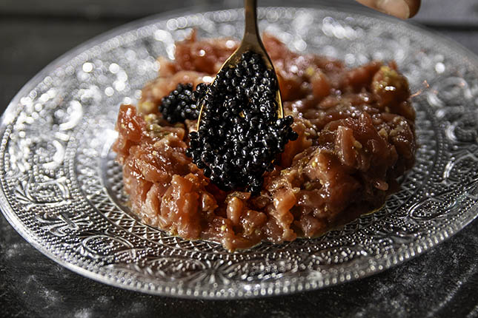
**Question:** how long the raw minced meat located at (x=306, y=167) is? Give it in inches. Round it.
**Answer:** 4 in

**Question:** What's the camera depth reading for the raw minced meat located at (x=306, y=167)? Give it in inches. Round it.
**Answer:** 16 in

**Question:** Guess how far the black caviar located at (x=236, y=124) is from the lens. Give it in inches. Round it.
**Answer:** 17 in

